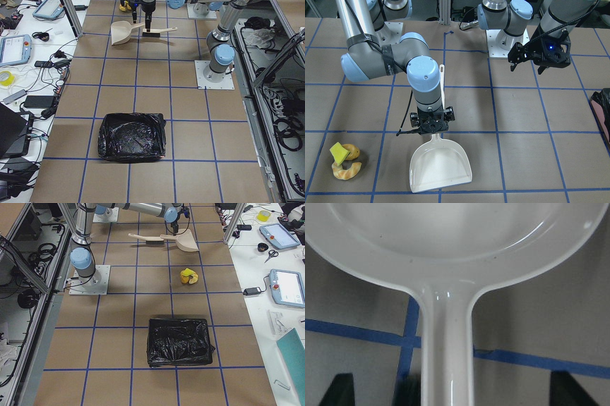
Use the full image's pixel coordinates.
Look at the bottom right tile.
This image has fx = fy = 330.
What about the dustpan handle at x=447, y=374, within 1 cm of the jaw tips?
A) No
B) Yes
A
